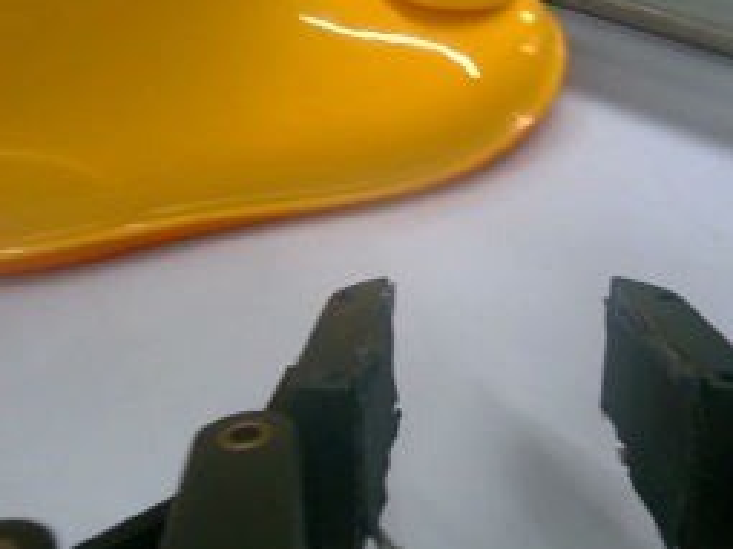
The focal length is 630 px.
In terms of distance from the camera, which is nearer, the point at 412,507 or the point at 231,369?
the point at 412,507

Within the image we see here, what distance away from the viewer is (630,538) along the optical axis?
0.373 feet

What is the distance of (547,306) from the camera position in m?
0.152

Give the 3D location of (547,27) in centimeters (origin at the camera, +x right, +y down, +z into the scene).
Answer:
(5.5, -7.4, 18.4)

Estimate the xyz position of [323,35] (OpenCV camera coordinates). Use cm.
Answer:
(-1.1, -6.4, 17.2)

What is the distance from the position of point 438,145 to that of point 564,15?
101mm

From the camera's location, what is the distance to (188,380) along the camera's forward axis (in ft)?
0.536

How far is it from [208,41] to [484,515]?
0.135 metres

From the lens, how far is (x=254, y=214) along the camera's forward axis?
19.0cm

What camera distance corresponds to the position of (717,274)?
14.7 centimetres

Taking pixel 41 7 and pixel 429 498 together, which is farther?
pixel 41 7

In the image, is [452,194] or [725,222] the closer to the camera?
[725,222]

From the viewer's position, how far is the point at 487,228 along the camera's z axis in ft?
0.570

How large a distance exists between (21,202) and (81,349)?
4.3 cm

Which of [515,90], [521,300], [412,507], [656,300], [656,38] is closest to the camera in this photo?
[656,300]

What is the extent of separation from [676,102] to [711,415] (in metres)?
0.157

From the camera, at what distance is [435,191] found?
0.188 m

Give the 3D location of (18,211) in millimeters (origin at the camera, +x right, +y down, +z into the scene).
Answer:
(-93, -17, 182)

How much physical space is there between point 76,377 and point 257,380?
0.050 m

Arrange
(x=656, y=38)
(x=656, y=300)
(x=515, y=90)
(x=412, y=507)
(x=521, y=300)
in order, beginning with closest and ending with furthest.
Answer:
(x=656, y=300), (x=412, y=507), (x=521, y=300), (x=515, y=90), (x=656, y=38)

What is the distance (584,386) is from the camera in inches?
5.36

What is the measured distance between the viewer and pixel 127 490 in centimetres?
14.7
